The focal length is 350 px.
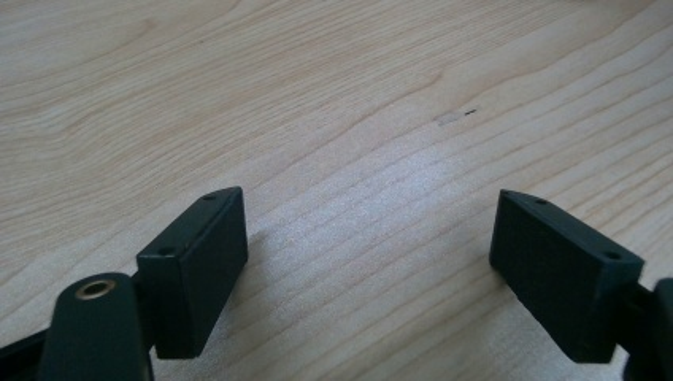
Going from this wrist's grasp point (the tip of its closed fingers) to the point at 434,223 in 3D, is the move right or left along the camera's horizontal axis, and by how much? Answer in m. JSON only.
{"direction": "right", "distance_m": 0.022}

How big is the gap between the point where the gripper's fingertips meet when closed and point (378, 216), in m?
0.005

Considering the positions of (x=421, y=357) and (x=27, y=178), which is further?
(x=27, y=178)

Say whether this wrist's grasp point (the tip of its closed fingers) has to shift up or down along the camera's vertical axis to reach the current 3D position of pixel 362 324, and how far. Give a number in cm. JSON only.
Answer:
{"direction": "down", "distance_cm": 3.0}

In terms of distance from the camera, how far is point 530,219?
2.96 inches

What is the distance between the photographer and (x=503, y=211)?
8.4cm

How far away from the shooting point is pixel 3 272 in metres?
0.101

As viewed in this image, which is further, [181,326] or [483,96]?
[483,96]

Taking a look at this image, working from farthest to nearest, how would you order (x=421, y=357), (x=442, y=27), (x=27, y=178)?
(x=442, y=27) > (x=27, y=178) > (x=421, y=357)

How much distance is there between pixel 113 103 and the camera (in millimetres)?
132

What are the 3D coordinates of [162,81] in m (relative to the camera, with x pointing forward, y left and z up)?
(0.138, 0.070, 0.044)

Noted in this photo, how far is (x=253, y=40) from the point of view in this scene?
151mm

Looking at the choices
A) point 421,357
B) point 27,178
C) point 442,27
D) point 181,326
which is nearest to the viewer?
point 181,326

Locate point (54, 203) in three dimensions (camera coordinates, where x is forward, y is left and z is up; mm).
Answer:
(112, 92, -4)

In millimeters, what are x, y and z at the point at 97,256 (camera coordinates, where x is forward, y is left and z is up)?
(104, 73, -20)

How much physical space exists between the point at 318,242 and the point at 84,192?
80 mm

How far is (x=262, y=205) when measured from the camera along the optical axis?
11.3 cm

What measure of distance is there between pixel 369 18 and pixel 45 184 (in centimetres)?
14.4

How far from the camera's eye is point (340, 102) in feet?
0.440

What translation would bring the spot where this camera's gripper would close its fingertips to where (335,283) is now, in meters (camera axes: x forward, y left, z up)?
(-0.012, 0.010, -0.020)

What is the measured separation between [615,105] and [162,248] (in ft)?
0.540

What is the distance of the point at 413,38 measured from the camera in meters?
0.152

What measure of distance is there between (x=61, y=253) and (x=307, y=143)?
0.277ft

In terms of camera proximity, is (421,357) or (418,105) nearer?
(421,357)

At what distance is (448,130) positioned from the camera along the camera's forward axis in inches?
5.03

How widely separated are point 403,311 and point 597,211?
0.242 feet

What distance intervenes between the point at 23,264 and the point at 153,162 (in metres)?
0.047
